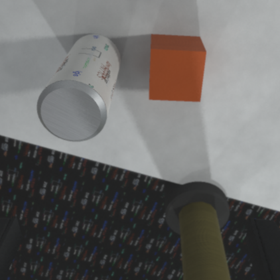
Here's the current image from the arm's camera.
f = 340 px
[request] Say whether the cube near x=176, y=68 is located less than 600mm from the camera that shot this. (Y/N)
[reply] Y
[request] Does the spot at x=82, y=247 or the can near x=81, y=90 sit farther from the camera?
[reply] spot at x=82, y=247
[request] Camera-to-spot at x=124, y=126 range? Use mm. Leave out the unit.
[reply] 422
